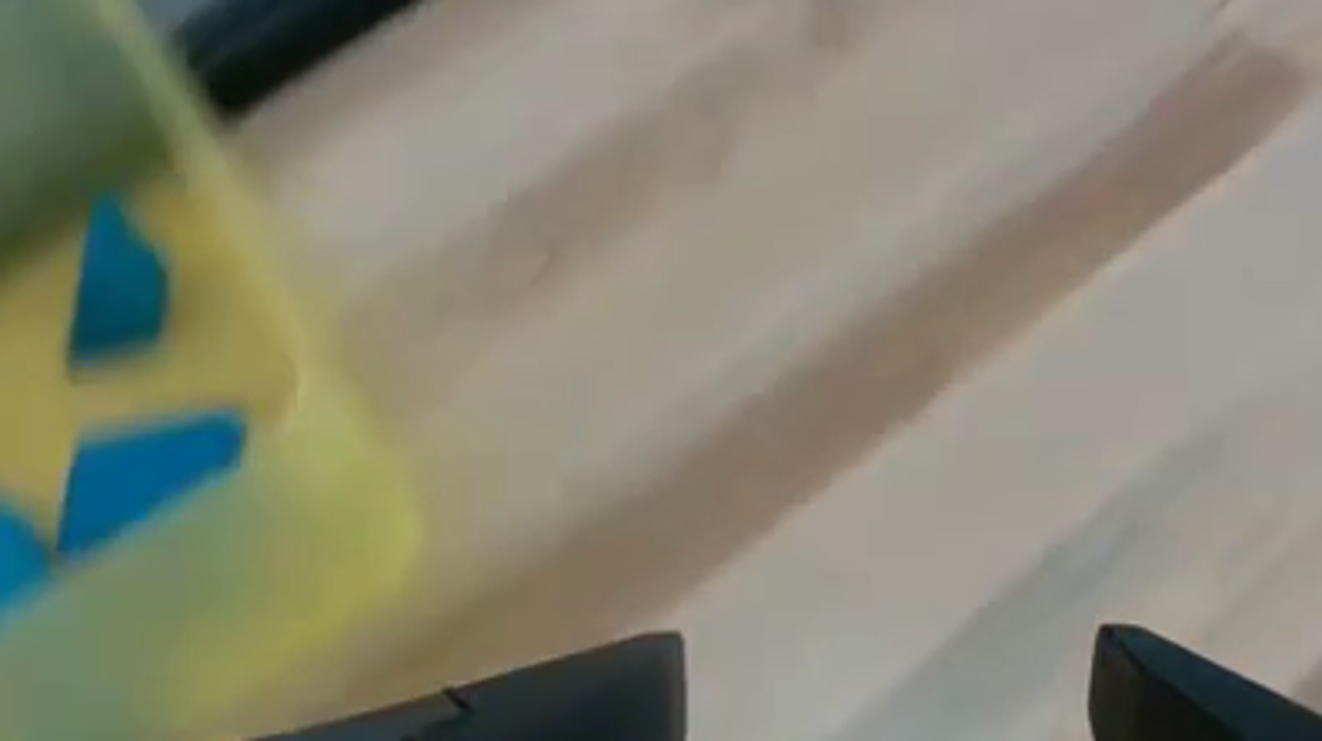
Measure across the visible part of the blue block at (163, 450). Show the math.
Physical span: about 4.5 cm
Opposite edges: (66, 509), (229, 411)
Span in the image = sqrt((229 - 66)^2 + (509 - 411)^2) = 190 px
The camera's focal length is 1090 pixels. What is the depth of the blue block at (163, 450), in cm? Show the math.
Depth = focal length * physical span / span in the image = 1090 * 4.5 / 190 = 25.8 cm
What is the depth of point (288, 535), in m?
0.223
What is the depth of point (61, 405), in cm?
29.5
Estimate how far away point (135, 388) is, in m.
0.293
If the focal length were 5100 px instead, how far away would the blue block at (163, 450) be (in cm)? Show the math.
Depth = focal length * physical span / span in the image = 5100 * 4.5 / 190 = 120.8 cm
